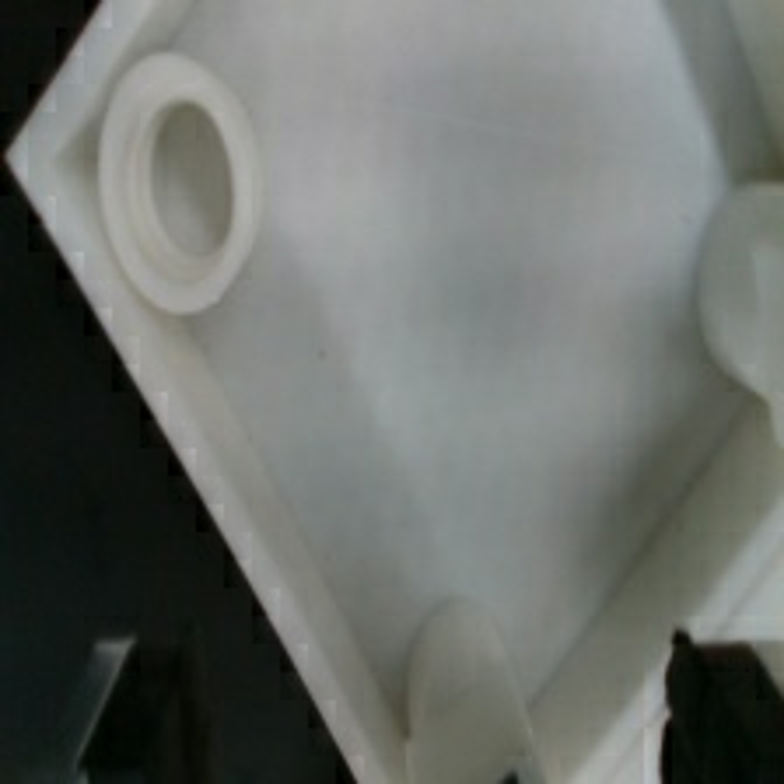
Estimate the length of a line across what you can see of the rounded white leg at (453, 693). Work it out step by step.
True size: about 3.1 cm
Opposite edges: (411, 693), (516, 693)
Size in the image = 516 - 411 = 105 px
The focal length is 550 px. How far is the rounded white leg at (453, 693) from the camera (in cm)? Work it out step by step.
Depth = focal length * true size / size in the image = 550 * 3.1 / 105 = 16.2 cm
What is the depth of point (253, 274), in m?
0.156
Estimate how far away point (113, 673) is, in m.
0.075
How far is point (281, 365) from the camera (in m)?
0.160
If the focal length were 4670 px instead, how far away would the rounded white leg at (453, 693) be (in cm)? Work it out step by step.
Depth = focal length * true size / size in the image = 4670 * 3.1 / 105 = 137.9 cm
